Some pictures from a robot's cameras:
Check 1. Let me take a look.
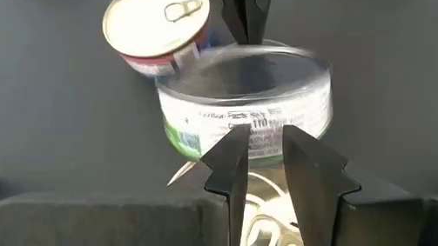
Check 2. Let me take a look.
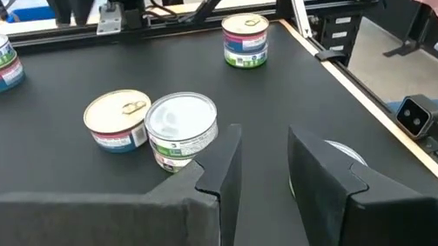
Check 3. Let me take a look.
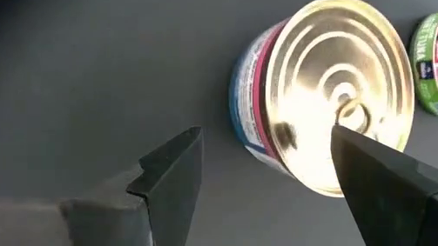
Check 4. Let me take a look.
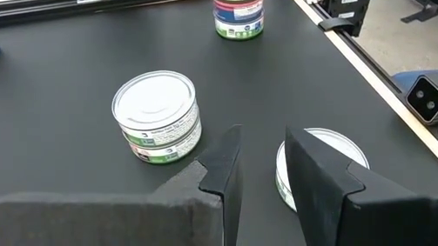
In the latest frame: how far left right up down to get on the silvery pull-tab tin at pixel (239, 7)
Left: 0.4 inches, then up: 1.2 inches.
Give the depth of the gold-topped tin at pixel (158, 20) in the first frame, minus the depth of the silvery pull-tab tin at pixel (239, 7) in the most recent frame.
-8.4 inches.
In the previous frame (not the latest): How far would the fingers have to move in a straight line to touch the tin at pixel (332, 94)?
1.4 inches.
